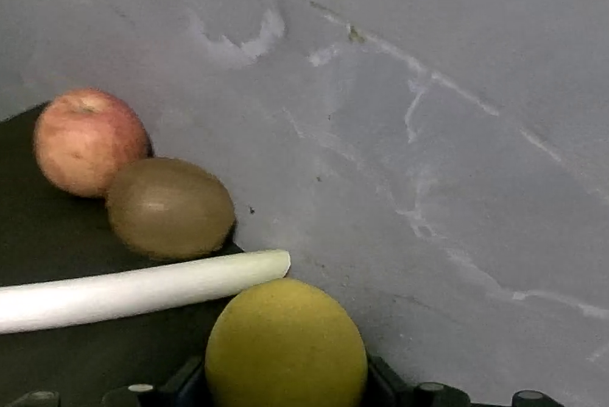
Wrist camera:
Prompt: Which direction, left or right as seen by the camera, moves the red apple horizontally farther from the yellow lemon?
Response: left

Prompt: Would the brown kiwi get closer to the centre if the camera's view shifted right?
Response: no

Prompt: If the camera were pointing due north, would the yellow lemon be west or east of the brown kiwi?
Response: east

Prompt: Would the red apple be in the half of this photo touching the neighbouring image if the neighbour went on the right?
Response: no

